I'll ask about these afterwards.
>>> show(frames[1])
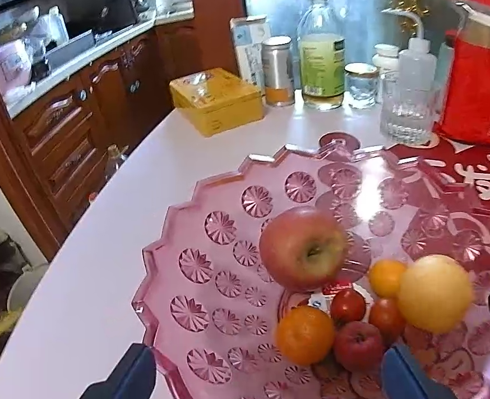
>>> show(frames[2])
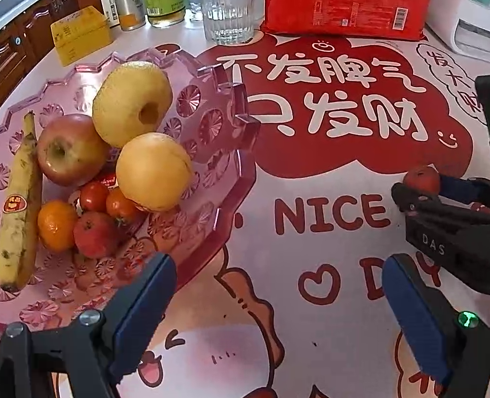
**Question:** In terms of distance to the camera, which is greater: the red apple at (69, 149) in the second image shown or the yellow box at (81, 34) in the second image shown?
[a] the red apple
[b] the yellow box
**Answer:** b

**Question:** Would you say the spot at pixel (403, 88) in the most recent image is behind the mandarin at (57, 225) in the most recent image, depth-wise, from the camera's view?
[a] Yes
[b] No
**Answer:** a

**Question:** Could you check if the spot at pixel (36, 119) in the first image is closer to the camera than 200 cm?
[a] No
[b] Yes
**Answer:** b

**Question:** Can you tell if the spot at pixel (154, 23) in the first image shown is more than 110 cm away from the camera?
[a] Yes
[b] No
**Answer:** a

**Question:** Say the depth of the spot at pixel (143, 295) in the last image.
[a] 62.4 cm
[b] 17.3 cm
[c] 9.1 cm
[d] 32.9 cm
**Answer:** c

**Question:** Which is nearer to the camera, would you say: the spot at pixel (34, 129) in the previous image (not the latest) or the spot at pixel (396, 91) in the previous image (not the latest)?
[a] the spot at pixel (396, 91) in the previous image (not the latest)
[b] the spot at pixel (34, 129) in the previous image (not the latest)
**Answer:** a

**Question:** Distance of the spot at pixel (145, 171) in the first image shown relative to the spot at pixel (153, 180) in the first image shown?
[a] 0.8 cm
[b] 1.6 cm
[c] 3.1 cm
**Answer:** c

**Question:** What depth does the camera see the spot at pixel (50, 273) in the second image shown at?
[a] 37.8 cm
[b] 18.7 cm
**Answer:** b

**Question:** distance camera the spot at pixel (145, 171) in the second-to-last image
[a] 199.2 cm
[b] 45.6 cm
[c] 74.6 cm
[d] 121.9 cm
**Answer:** b

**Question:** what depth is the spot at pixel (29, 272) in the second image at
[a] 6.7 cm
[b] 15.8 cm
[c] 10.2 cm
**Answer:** b

